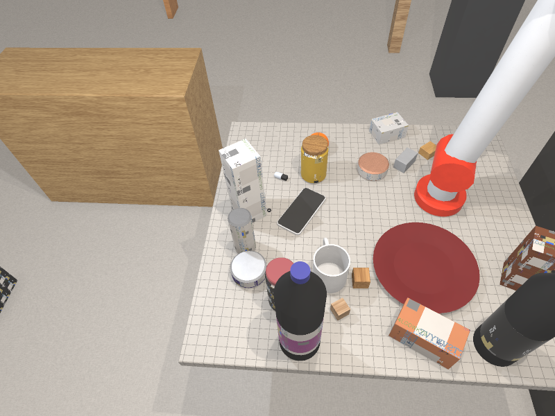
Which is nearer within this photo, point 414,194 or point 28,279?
point 414,194

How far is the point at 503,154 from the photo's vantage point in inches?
44.14

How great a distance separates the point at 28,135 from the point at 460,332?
5.405 feet

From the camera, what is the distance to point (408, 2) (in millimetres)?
2284

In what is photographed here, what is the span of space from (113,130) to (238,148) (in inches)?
32.96

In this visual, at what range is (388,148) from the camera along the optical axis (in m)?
1.156

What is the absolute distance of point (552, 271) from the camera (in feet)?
2.537

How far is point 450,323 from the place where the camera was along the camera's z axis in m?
0.759

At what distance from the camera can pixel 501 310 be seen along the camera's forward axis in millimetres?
698

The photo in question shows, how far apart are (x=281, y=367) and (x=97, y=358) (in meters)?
0.951

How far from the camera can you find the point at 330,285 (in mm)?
851

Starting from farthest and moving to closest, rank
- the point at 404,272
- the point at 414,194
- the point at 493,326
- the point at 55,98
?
1. the point at 55,98
2. the point at 414,194
3. the point at 404,272
4. the point at 493,326

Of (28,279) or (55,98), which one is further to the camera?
(28,279)

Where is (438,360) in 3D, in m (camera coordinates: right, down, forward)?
(0.321, 0.303, 0.768)

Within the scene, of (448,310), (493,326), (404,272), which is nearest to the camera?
(493,326)

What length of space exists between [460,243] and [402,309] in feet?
0.881

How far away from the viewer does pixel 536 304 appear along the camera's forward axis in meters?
0.601

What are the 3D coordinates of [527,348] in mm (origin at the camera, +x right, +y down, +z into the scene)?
(441, 248, 681)

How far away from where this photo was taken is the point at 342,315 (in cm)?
83.4

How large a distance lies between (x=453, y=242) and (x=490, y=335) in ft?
0.848

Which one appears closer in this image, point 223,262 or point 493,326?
point 493,326

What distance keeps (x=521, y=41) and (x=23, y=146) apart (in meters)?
1.733

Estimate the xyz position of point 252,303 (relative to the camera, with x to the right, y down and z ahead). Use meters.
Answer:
(-0.058, 0.217, 0.877)
